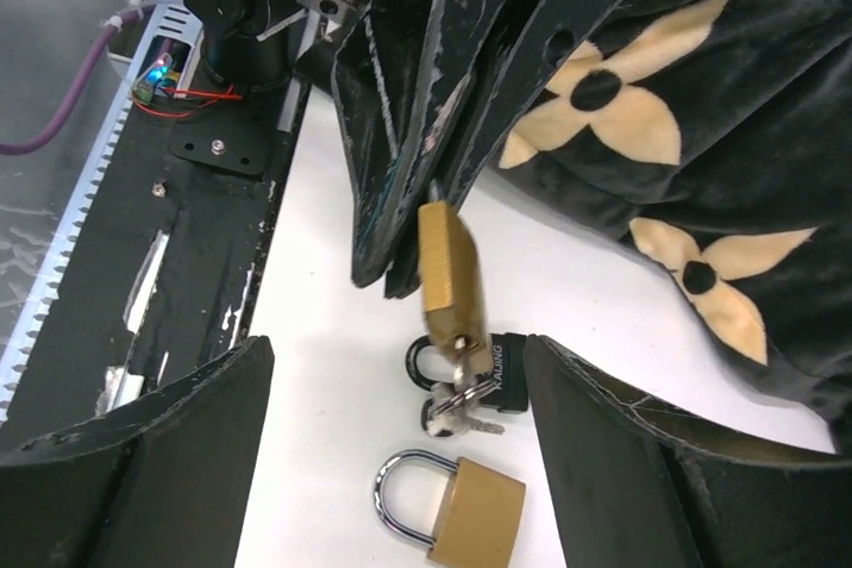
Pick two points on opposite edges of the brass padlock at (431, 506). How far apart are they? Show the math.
Real span ≈ 9.7 cm
Opposite edges: (374, 491), (516, 529)
Span in pixels = √((516 - 374)² + (529 - 491)²) = 147 px
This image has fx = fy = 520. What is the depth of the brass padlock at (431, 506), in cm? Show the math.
Depth = focal length · real span / span in pixels = 520 · 9.7 / 147 = 34.3 cm
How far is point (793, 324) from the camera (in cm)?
40.5
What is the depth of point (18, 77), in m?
0.36
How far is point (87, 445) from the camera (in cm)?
7.2
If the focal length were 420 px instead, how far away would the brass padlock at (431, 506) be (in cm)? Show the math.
Depth = focal length · real span / span in pixels = 420 · 9.7 / 147 = 27.7 cm
